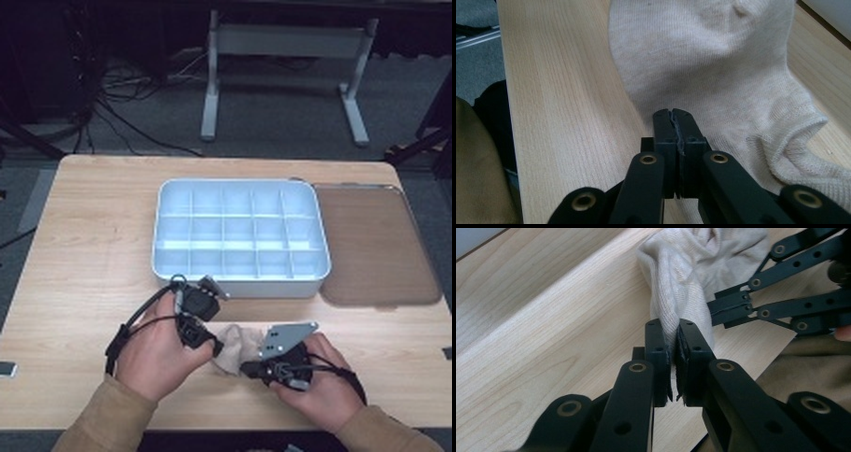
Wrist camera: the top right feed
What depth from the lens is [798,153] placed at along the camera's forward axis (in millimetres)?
92

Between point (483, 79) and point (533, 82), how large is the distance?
45.44 inches

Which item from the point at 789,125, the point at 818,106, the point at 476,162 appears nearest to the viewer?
the point at 789,125

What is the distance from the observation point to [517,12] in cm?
16.9

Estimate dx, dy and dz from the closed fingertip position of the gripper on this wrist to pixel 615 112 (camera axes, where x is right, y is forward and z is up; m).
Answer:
(-0.032, 0.012, 0.006)

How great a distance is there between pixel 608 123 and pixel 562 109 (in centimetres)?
3.3

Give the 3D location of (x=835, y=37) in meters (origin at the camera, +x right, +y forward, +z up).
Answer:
(0.125, 0.138, 0.051)

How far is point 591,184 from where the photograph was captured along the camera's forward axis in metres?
0.107

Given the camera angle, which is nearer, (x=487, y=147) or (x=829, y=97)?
(x=829, y=97)

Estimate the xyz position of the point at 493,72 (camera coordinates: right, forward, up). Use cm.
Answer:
(-79.8, 100.6, 19.3)

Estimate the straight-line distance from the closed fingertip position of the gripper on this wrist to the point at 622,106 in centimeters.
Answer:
3.2

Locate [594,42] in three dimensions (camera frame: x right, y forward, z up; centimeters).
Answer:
(-4.3, 14.9, 5.1)

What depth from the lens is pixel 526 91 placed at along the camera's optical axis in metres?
0.134

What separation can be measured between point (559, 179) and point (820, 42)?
0.187 metres

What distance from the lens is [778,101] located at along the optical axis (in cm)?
10.4

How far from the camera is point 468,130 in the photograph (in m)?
0.163

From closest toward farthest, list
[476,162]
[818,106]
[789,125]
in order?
[789,125] → [818,106] → [476,162]

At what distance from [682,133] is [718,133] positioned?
0.134 feet

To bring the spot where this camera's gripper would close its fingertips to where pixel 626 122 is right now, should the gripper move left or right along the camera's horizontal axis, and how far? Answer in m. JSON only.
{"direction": "left", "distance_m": 0.025}

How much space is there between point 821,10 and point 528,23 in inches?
8.61

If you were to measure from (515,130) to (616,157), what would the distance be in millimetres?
66

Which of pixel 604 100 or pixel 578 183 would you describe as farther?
pixel 604 100

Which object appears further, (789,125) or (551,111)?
(551,111)

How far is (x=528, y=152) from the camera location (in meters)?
0.116

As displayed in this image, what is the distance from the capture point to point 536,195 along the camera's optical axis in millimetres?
106

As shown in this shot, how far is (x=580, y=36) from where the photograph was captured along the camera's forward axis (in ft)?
0.502

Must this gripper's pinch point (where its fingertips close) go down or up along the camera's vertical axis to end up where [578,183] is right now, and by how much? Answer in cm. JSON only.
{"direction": "down", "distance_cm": 3.1}
